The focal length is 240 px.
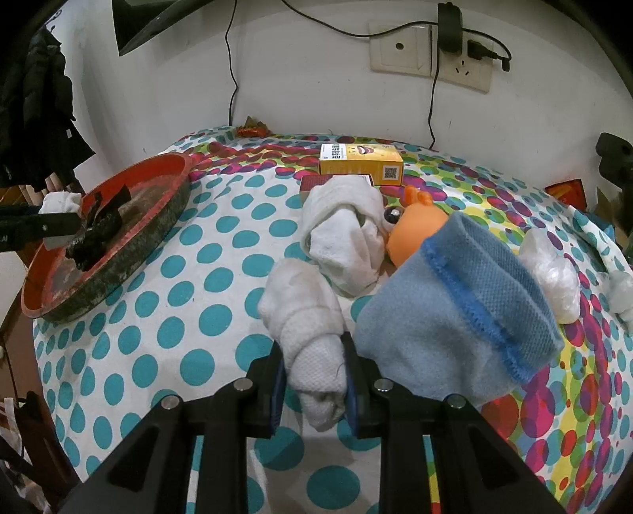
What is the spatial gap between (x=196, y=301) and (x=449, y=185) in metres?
0.28

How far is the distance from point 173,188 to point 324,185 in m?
0.16

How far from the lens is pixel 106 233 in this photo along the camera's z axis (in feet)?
0.73

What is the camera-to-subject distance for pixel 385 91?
26.9 cm

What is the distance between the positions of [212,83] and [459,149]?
476mm

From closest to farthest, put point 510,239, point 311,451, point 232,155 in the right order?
point 311,451 → point 510,239 → point 232,155

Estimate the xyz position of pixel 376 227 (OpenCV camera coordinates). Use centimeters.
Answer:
(3.8, -2.7, 13.9)

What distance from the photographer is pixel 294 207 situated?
223 millimetres

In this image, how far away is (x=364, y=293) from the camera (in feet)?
0.50

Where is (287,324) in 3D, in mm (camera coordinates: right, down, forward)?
(-10, 21, 95)

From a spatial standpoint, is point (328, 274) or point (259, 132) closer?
point (328, 274)

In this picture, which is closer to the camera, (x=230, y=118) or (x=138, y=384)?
(x=138, y=384)

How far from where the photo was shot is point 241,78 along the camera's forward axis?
33.0cm

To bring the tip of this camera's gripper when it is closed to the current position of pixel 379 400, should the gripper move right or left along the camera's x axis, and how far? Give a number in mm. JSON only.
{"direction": "right", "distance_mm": 22}

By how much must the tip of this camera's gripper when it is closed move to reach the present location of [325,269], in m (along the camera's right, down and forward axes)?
(0.007, -0.038, 0.018)

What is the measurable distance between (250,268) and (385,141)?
0.29 meters

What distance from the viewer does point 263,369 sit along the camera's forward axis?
0.09 metres

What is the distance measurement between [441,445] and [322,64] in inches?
16.97

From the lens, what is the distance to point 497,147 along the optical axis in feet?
0.79

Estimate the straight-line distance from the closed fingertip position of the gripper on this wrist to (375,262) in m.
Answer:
0.06

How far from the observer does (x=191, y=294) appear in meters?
0.17

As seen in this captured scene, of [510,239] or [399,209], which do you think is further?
[510,239]

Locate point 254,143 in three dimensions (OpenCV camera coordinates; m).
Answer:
(-0.100, -0.224, 0.370)

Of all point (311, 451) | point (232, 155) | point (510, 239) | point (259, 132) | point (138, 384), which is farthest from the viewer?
point (259, 132)

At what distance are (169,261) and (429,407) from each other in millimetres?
215

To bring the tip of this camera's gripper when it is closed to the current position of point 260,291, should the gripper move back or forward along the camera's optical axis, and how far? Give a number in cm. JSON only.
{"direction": "forward", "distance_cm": 3.2}

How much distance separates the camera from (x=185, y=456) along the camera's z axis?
0.05 metres
